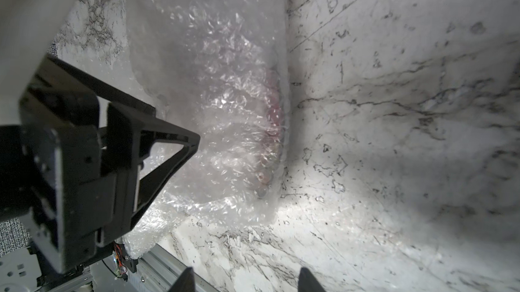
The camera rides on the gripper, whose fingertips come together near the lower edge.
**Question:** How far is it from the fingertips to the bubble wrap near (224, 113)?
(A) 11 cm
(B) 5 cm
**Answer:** A

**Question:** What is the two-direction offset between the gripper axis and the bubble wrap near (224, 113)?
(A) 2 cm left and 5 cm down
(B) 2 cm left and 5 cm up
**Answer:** B

